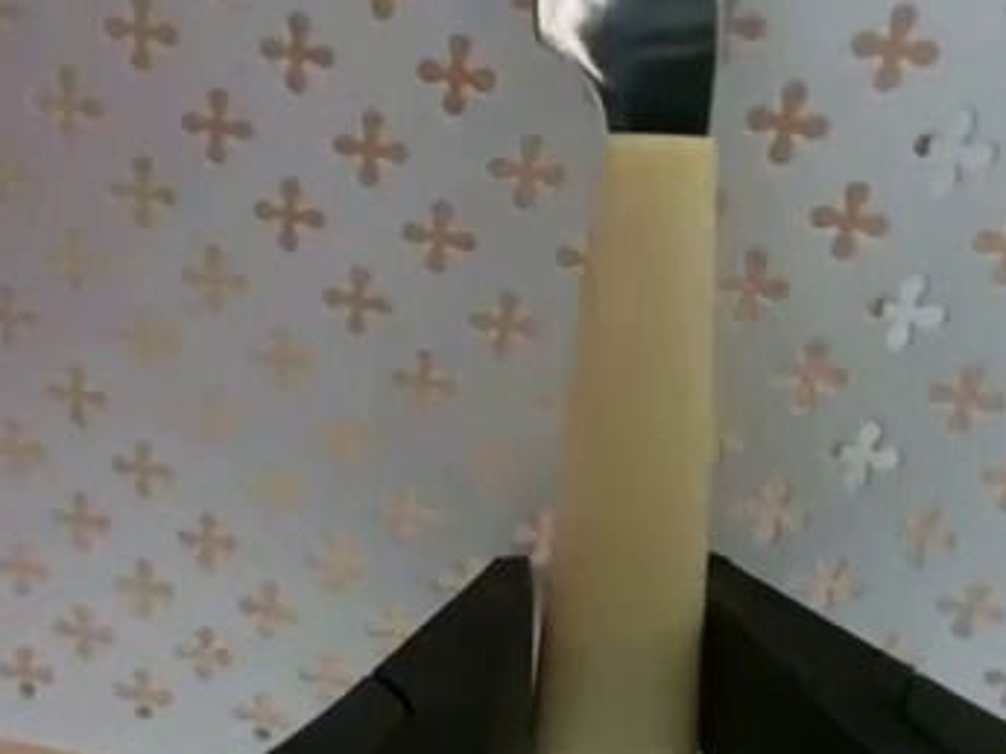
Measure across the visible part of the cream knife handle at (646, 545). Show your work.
True size ≈ 1.4 cm
Endpoints: (554, 541), (706, 549)
Size in the image = √((706 − 554)² + (549 − 541)²) = 152 px
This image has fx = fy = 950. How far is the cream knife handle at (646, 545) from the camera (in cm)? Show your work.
Distance = focal length × true size ÷ size in the image = 950 × 1.4 ÷ 152 = 8.8 cm
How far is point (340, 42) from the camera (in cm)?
9.1
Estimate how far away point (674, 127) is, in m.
0.085
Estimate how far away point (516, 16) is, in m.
0.089
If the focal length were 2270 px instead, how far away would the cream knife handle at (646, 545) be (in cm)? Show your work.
Distance = focal length × true size ÷ size in the image = 2270 × 1.4 ÷ 152 = 20.9 cm
